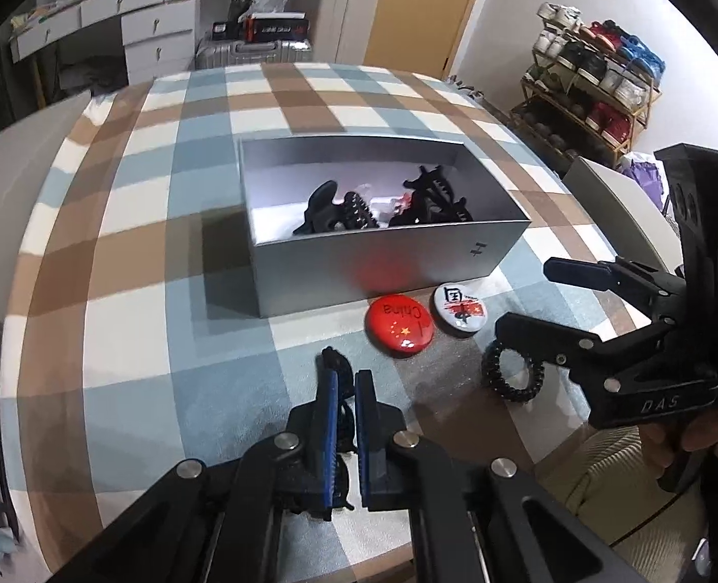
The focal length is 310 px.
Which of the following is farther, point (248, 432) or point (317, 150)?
point (317, 150)

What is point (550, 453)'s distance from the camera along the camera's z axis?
163 mm

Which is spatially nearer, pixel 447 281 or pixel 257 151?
pixel 257 151

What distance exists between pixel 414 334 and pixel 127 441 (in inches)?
7.01

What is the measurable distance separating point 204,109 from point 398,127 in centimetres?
24.9

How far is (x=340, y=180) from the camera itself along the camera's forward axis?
0.752 feet

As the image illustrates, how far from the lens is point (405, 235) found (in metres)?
0.158

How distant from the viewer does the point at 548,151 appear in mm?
1246

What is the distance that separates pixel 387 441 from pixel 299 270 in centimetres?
9.7

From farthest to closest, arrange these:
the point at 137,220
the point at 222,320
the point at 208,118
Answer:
1. the point at 208,118
2. the point at 137,220
3. the point at 222,320

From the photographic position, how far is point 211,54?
33.13 inches

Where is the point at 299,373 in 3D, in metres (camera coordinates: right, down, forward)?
(-0.032, 0.045, 0.165)

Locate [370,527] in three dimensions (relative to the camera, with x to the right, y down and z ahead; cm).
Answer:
(0.7, 11.8, 12.4)

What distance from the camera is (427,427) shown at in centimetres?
16.2

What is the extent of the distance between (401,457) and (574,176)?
1.820 feet

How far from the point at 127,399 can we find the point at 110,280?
8.8 cm

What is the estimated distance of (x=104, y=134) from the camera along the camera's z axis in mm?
259

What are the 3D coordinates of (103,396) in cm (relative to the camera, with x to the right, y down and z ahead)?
(-14.4, 5.8, 12.6)

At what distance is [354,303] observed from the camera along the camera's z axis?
0.197 meters

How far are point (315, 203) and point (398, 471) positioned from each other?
6.09 inches

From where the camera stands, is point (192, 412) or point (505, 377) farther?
point (505, 377)

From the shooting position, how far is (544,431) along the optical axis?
0.172 metres

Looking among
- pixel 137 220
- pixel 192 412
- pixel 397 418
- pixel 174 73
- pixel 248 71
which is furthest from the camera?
pixel 174 73
